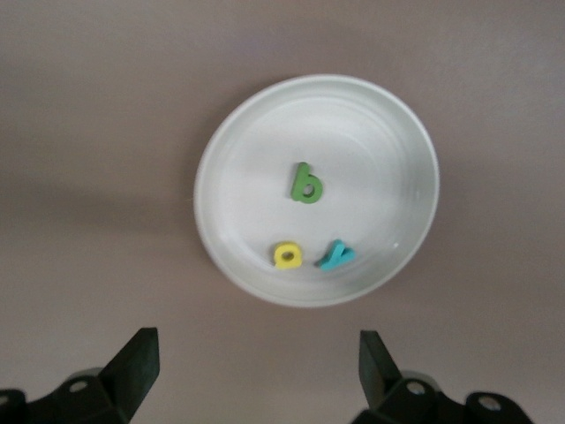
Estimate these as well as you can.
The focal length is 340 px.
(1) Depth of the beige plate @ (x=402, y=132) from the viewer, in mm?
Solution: 270
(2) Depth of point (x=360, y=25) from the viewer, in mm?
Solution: 253
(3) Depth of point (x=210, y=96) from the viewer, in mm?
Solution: 263
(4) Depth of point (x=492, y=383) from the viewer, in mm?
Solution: 414
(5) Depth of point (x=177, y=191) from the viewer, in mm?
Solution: 290
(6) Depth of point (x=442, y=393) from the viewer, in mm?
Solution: 106
